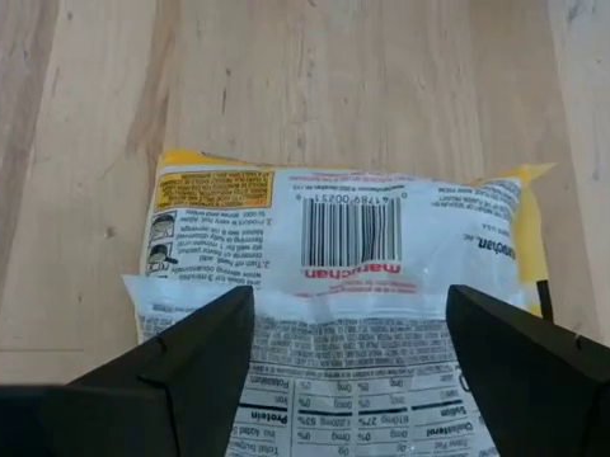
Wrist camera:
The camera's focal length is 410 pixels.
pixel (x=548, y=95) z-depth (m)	0.197
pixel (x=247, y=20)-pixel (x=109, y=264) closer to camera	pixel (x=109, y=264)
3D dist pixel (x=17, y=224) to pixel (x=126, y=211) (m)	0.036
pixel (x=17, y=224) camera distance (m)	0.142
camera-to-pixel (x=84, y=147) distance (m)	0.153
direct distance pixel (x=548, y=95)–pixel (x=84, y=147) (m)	0.207
